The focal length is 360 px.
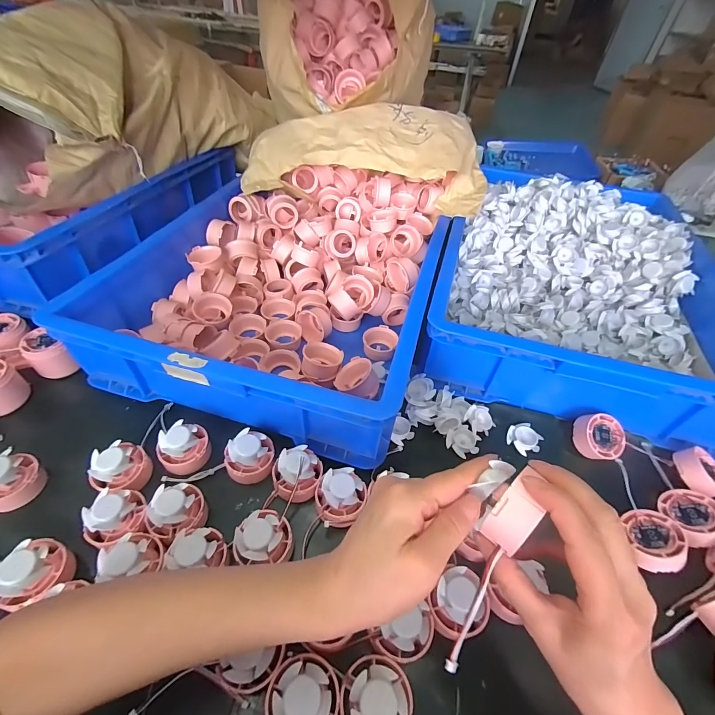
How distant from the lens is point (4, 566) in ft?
1.000

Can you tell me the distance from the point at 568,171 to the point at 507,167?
6.80 inches

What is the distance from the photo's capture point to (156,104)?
1.961 feet

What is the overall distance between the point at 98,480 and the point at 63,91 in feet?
1.700

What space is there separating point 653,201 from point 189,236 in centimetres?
89.0

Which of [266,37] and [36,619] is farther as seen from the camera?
[266,37]

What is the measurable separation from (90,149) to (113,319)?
28.0 centimetres

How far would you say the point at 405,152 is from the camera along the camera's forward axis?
598mm

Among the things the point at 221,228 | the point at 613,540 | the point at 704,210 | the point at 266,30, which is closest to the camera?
the point at 613,540

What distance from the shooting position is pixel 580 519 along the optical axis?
197 mm

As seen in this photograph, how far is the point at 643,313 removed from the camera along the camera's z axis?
57.1 cm

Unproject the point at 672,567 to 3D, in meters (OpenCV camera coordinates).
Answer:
(0.298, 0.199, 0.343)

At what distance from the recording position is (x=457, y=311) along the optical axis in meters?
0.600

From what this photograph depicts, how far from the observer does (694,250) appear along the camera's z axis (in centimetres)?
59.1

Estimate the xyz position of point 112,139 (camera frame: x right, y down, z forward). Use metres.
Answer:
(-0.342, -0.305, 0.506)

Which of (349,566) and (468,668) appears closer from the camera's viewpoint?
(349,566)

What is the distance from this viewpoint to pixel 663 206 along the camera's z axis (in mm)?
729

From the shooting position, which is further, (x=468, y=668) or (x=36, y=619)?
(x=468, y=668)

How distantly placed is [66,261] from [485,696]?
69.1cm

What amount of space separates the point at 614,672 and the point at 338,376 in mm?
356

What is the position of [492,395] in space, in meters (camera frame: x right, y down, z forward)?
(0.182, 0.051, 0.489)

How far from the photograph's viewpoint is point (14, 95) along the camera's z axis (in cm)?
45.6

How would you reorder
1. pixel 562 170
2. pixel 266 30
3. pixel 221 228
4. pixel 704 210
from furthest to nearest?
pixel 562 170 > pixel 704 210 > pixel 266 30 > pixel 221 228
